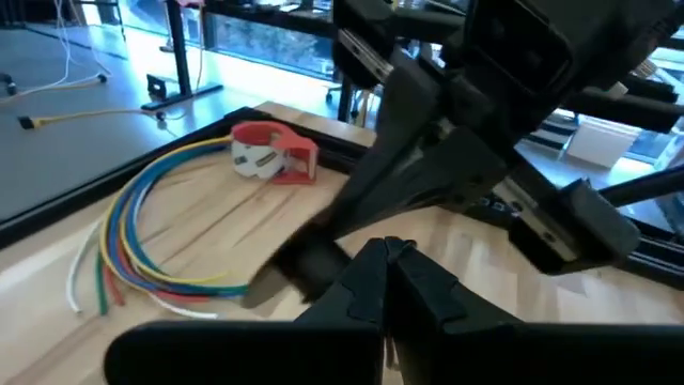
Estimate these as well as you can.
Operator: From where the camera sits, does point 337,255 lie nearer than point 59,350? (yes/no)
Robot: yes
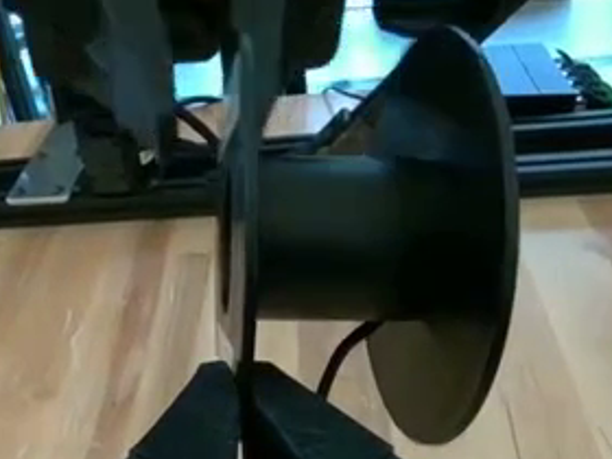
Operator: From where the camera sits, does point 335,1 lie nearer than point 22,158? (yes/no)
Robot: yes
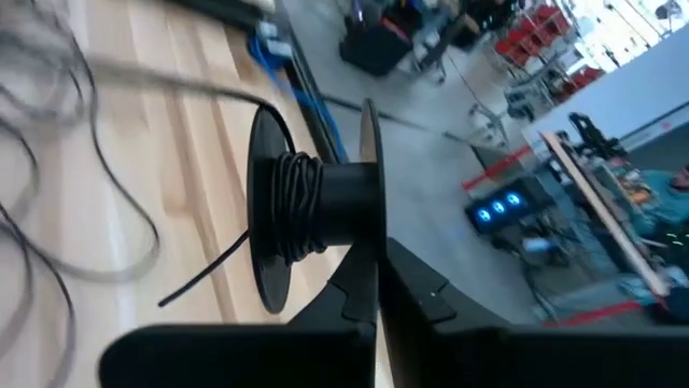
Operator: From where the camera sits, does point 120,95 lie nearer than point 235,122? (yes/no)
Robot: yes
